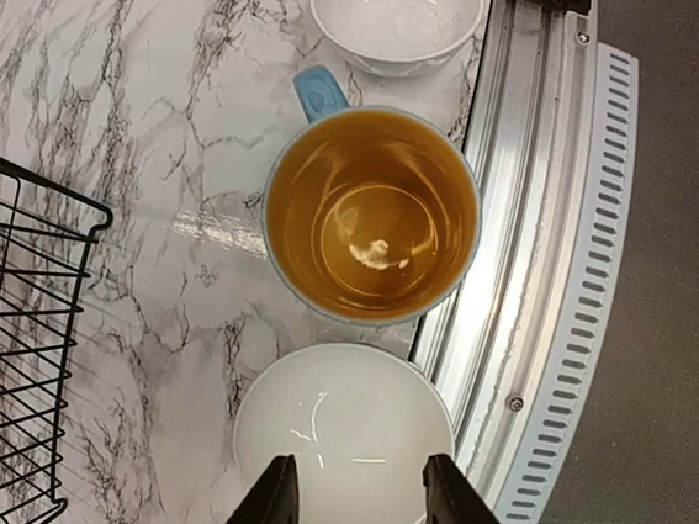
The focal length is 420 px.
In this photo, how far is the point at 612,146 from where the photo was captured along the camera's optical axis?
0.252 meters

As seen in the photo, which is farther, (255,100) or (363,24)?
(255,100)

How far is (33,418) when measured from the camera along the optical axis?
29.1 cm

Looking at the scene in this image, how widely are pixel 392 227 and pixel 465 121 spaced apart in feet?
0.298

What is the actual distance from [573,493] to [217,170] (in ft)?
1.145

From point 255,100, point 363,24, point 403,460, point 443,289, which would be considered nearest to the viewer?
point 443,289

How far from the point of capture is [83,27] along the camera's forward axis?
309 millimetres

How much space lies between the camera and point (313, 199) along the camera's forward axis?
201mm

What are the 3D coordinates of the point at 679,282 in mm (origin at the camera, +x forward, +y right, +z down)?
(240, 243, 16)

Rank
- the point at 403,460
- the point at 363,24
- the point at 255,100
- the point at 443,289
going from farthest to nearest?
1. the point at 255,100
2. the point at 363,24
3. the point at 403,460
4. the point at 443,289

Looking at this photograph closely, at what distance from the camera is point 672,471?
23.0cm

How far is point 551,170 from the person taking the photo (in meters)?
0.256

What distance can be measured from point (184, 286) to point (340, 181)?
13.9 centimetres

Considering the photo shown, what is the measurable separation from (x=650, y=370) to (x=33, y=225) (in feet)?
1.694

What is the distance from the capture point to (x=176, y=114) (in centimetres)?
28.9

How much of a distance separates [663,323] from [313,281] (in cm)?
25.2

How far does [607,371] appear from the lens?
0.800 feet

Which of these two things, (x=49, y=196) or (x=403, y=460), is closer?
(x=403, y=460)

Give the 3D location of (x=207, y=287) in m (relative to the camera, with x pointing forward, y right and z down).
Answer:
(0.278, -0.098, 0.018)

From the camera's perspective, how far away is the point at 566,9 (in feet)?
0.837

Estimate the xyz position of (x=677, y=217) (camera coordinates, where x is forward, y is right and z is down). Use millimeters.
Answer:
(243, 244, -33)

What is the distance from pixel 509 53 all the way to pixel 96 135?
336 mm

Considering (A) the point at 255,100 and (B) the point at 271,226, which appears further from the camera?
(A) the point at 255,100
